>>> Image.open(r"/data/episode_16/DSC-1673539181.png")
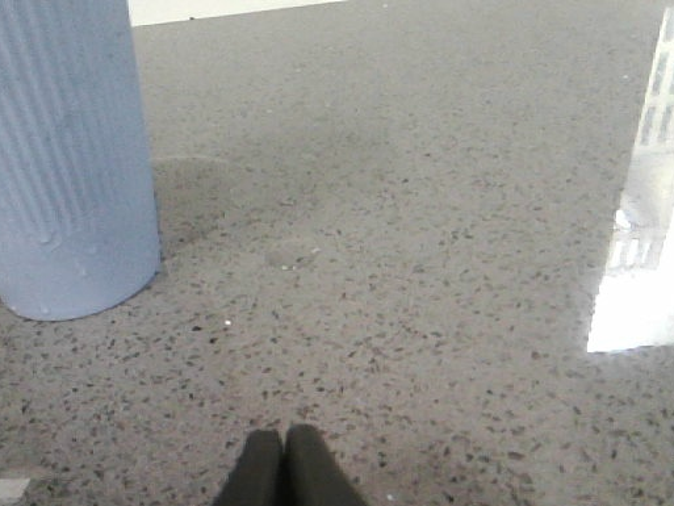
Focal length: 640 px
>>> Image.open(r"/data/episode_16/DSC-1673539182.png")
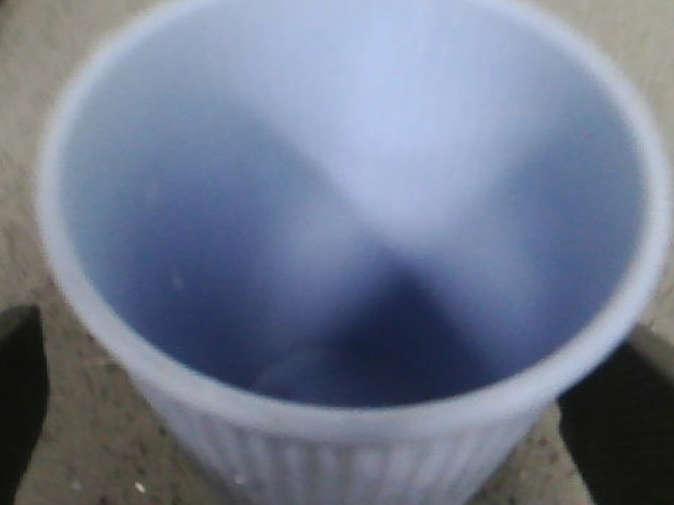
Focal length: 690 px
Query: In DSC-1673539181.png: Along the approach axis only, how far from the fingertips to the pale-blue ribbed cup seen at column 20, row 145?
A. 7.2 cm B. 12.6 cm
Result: A. 7.2 cm
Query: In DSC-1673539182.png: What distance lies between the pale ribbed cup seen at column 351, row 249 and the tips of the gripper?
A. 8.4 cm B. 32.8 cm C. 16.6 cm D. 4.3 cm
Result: D. 4.3 cm
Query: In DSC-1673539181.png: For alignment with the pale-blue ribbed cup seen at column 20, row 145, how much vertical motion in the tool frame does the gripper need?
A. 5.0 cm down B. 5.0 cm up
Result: B. 5.0 cm up
